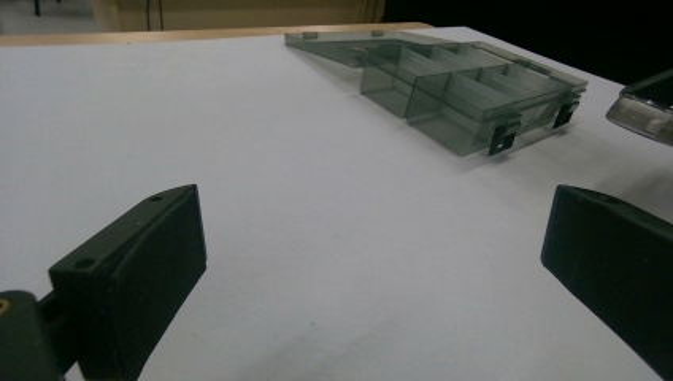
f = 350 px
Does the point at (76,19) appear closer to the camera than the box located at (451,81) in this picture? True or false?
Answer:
false
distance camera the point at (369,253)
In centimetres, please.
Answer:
around 17.8 centimetres
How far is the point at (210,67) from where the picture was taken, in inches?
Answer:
around 13.0 inches
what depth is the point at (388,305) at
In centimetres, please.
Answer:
around 15.5 centimetres
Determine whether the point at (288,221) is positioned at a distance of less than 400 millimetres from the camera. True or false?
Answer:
true
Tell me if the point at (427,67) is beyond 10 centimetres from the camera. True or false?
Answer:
true
